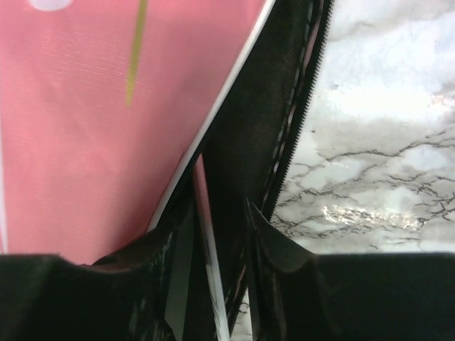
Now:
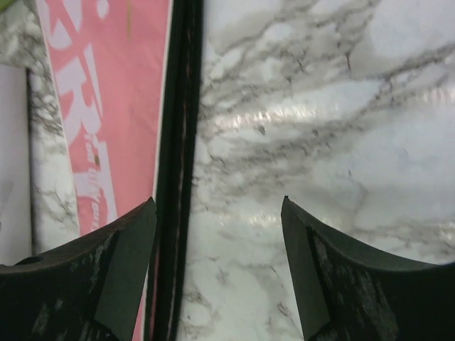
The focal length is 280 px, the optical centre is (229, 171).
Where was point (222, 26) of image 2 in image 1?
[339, 120]
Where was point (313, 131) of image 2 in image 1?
hidden
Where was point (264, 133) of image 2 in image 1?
hidden
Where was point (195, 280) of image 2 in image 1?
out of view
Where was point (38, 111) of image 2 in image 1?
out of view
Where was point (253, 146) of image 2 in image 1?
hidden
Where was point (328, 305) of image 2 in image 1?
on the gripper
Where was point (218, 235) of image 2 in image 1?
out of view
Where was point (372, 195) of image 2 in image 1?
out of view
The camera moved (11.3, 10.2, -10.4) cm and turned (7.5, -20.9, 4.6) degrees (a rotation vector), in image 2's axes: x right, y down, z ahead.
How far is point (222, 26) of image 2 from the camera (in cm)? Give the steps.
In image 1: (339, 120)
Lens distortion: small
Without the rotation = (339, 120) rotated by (-7.5, 20.9, -4.6) degrees = (475, 134)
Parallax in x = 475 - 222 = 253 px
Pixels from centre = 475 - 229 = 246 px
Depth = (focal length * move right - pixels from centre * move ahead) / parallax = (280 * 11.3 - 246 * (-10.4)) / 253 = (3164 - (-2558.4)) / 253 = 5722.4 / 253 = 22.6 cm
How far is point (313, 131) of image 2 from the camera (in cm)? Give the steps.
In image 1: hidden, so can't triangulate
Depth ~ 20.2 cm
